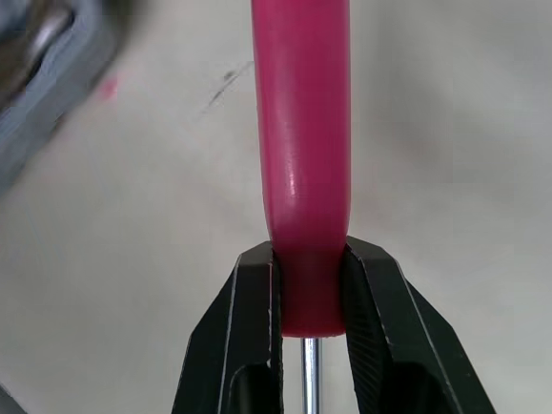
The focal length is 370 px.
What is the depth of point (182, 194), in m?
0.15
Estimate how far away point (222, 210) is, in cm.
14.9
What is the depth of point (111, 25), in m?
0.14
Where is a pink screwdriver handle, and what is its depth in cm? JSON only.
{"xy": [303, 143], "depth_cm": 8.2}
